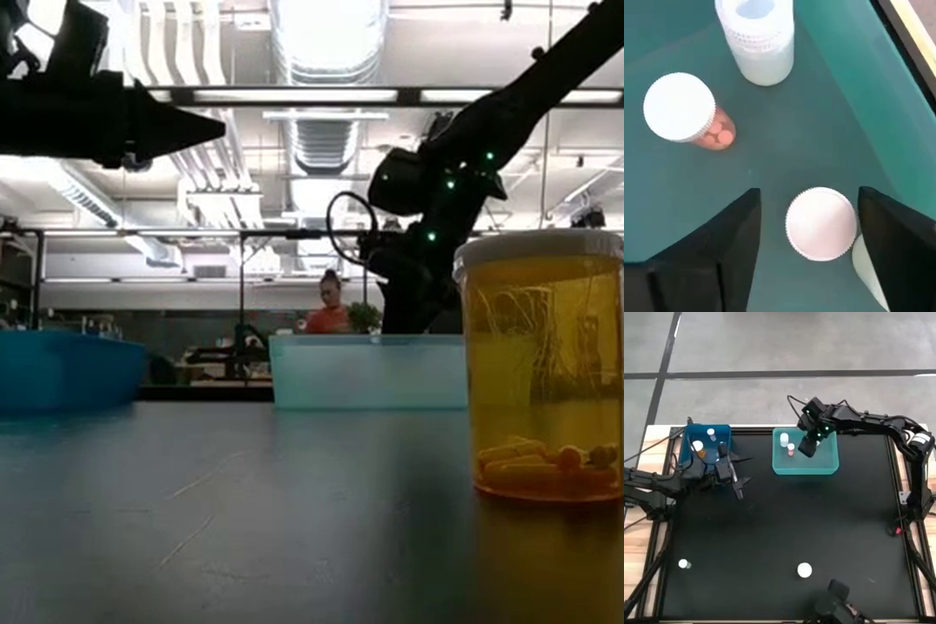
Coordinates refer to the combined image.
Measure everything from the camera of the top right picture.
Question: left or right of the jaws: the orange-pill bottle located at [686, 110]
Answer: Left.

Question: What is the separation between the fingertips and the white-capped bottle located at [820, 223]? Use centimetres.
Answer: 1.0 cm.

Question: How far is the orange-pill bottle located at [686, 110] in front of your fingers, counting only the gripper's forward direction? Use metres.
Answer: 0.012 m.

